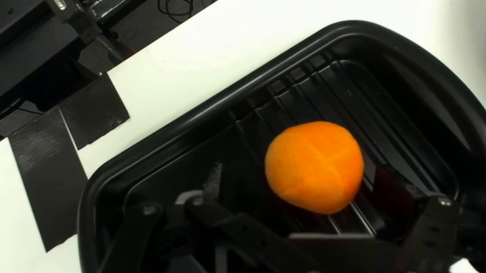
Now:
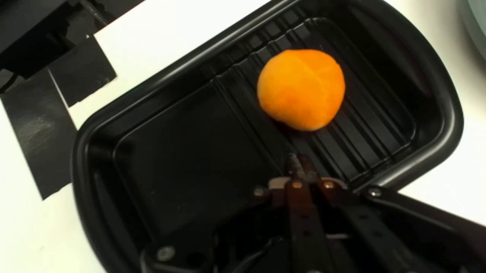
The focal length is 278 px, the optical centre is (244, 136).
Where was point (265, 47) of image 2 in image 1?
[289, 91]
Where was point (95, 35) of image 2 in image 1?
[108, 72]
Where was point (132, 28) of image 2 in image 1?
[147, 66]
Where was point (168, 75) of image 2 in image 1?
[185, 123]
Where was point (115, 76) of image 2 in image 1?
[128, 117]
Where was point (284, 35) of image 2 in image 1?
[309, 78]
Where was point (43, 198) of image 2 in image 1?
[46, 249]
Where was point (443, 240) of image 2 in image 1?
on the gripper
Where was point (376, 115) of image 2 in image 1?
[412, 169]
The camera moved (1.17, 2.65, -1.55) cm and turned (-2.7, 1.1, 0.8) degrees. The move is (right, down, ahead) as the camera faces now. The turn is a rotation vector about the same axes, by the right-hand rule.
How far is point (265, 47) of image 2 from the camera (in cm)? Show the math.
Match in image 1: (289, 91)
Lens distortion: small
With the camera's turn undone = (289, 91) rotated by (2.7, -1.1, -0.8) degrees = (283, 77)
Disparity in y = 77 - 47 = 30 px
Pixels from centre = 77 - 136 = -59 px
Depth = (focal length × move down - pixels from centre × move ahead) / disparity = (278 × 2.65 - (-59) × (-1.55)) / 30 = (736.7 - 91.45) / 30 = 645.25 / 30 = 21.5 cm
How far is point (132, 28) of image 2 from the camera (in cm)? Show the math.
Match in image 1: (147, 66)
Lens distortion: small
With the camera's turn undone = (147, 66) rotated by (2.7, -1.1, -0.8) degrees = (139, 53)
Disparity in y = 53 - 28 = 25 px
Pixels from centre = 53 - 136 = -83 px
Depth = (focal length × move down - pixels from centre × move ahead) / disparity = (278 × 2.65 - (-83) × (-1.55)) / 25 = (736.7 - 128.65) / 25 = 608.05 / 25 = 24.3 cm
